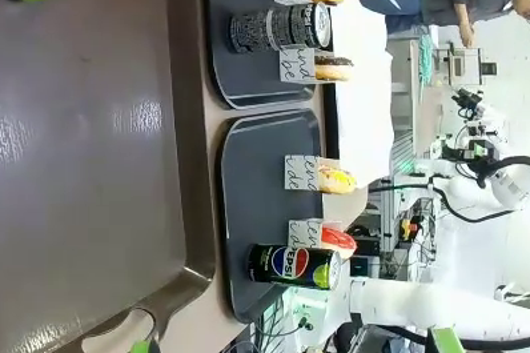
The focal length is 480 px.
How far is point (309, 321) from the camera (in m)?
1.159
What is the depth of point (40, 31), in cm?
31.3
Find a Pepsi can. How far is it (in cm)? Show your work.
Position in the image: (272, 264)
Opposite edges: (292, 285), (295, 248)
Size in pixels = sqrt((295 - 292)^2 + (285 - 248)^2) = 37 px
True size ≈ 4.9 cm
Distance from the camera = focal length * true size / size in pixels = 480 * 4.9 / 37 = 63.6 cm
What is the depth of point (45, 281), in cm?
32.9
